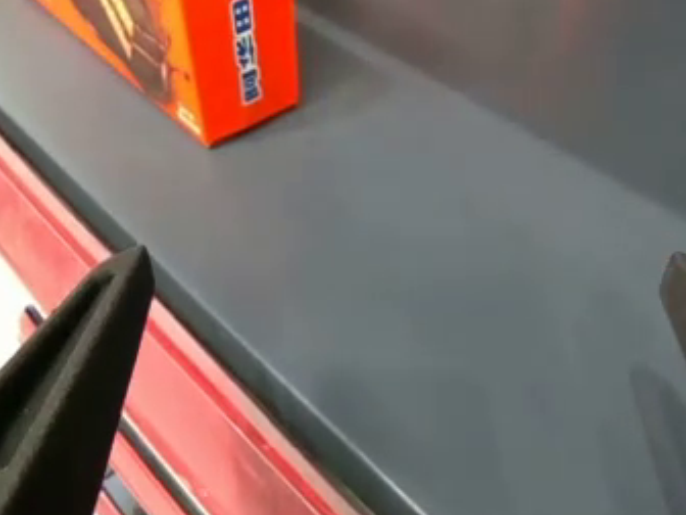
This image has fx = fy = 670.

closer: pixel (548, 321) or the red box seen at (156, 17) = pixel (548, 321)
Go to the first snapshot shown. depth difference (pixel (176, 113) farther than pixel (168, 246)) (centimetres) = 3.1
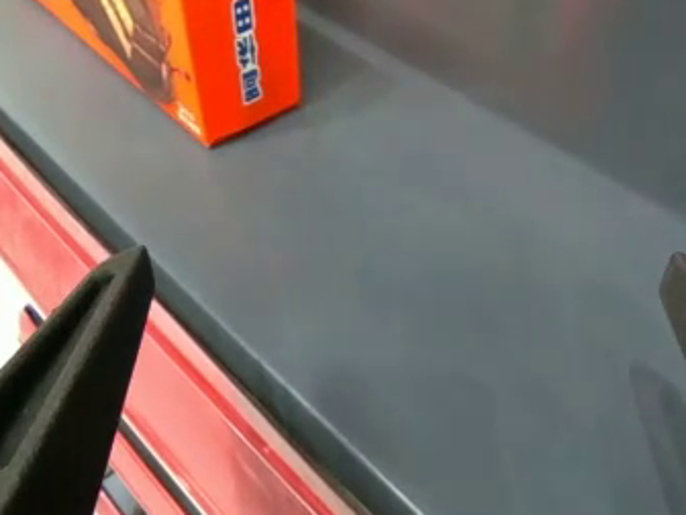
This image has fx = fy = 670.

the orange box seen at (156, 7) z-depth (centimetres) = 21.1
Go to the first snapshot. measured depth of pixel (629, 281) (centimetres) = 19.6
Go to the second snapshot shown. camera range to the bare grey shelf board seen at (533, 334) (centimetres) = 18.3
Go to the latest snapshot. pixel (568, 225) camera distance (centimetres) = 21.1
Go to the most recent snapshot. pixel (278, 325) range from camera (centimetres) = 18.6
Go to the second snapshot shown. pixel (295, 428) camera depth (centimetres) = 17.0
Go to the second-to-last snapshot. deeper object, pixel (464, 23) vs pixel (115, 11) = pixel (464, 23)
